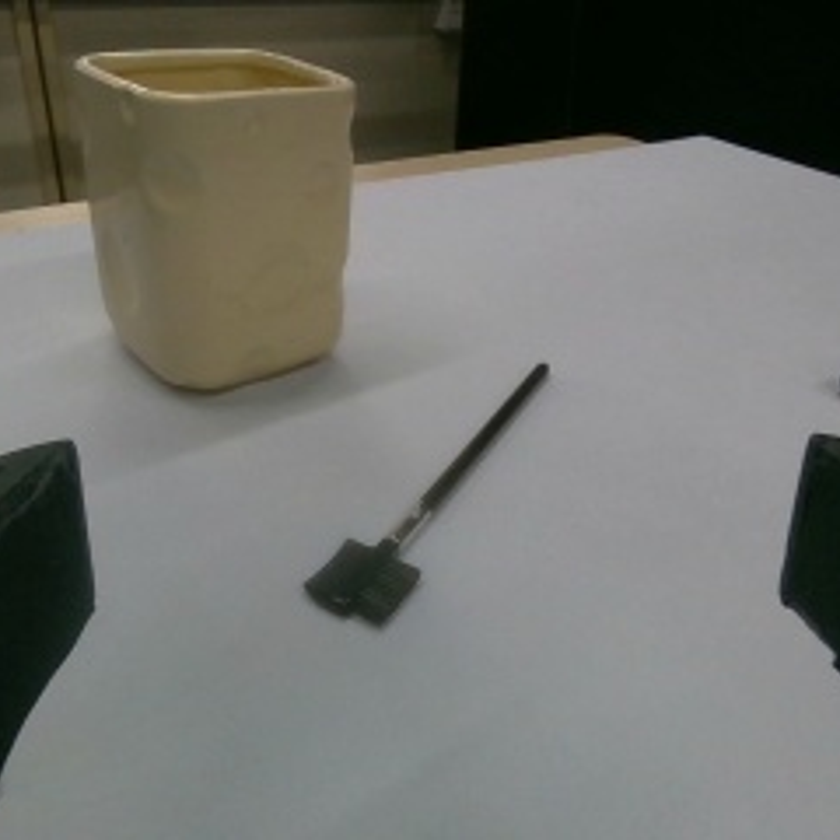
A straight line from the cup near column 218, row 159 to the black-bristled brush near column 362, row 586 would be 14 centimetres long.
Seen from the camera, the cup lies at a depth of 24 centimetres.
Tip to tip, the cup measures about 14 centimetres.
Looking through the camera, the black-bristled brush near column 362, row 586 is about 21 centimetres away.
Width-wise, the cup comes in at 9 centimetres.
